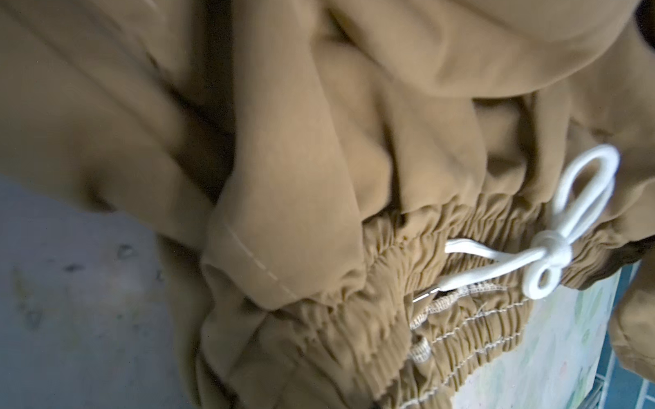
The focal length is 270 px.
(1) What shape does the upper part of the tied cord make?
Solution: A long, narrow loop
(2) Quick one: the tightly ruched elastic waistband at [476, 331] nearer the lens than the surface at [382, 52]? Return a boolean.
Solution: False
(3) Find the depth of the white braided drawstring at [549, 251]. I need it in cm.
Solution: About 15.3 cm.
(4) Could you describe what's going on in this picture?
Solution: A tan garment with a gathered elastic waist and a tied white cord fills most of the view. It lies bunched up over a pale, marked surface, with a bit of blue-green at the right edge. The photo is somewhat blurry and shot from close by.
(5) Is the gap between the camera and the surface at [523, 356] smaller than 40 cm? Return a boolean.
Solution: True
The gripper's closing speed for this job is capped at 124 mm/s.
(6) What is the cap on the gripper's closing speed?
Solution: 124 mm/s
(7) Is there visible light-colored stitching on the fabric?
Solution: Yes, pale stitches can be seen on the fabric.
